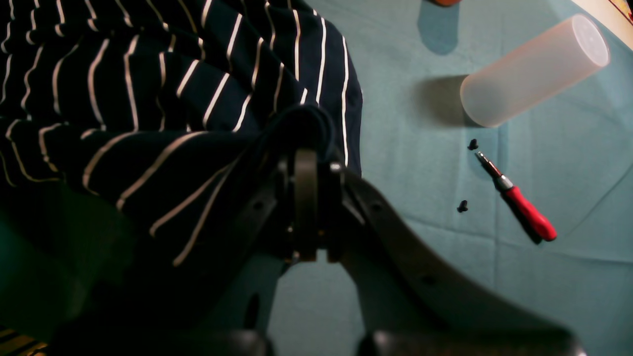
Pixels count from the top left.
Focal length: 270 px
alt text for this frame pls A dark gripper reaches over a blue-green table with striped dark fabric, a cloudy plastic cylinder and a small red-handled tool.
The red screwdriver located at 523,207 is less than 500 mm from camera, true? yes
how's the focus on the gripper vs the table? The gripper up close is dark and blurry, while the table behind it is fairly sharp.
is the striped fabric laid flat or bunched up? bunched up, with folds
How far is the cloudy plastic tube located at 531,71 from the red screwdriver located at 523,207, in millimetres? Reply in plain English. The distance separating the cloudy plastic tube located at 531,71 and the red screwdriver located at 523,207 is roughly 172 mm.
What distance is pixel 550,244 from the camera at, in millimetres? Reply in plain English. Along the camera's viewing axis, pixel 550,244 is 372 mm out.
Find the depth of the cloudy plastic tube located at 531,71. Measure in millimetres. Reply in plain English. The estimated depth of the cloudy plastic tube located at 531,71 from the camera is 298 mm.
